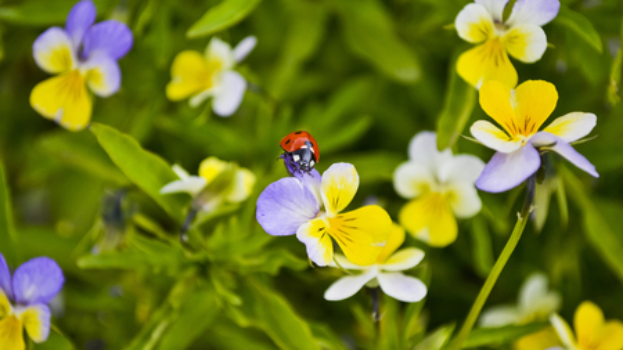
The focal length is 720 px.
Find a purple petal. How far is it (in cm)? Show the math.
Position in the image: (564, 151)
Edges: (536, 134), (598, 175)
Span in the image = sqrt((598 - 536)^2 + (175 - 134)^2) = 74 px
Physical span ≈ 1.0 cm
Distance = focal length * physical span / span in the image = 720 * 1.0 / 74 = 9.7 cm
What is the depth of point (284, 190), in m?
0.104
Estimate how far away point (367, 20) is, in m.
0.177
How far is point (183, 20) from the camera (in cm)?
18.6
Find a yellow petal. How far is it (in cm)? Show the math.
Position in the image: (64, 100)
Edges: (35, 86), (90, 115)
Span in the image = sqrt((90 - 35)^2 + (115 - 86)^2) = 62 px
Physical span ≈ 1.2 cm
Distance = focal length * physical span / span in the image = 720 * 1.2 / 62 = 13.9 cm
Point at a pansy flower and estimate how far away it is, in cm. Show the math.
Position in the image: (327, 222)
Edges: (262, 192), (386, 238)
Span in the image = sqrt((386 - 262)^2 + (238 - 192)^2) = 132 px
Physical span ≈ 2.0 cm
Distance = focal length * physical span / span in the image = 720 * 2.0 / 132 = 10.9 cm
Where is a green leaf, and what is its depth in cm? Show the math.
Position in the image: (140, 168)
Edges: (96, 123), (182, 219)
Span in the image = sqrt((182 - 96)^2 + (219 - 123)^2) = 129 px
Physical span ≈ 2.3 cm
Distance = focal length * physical span / span in the image = 720 * 2.3 / 129 = 12.8 cm
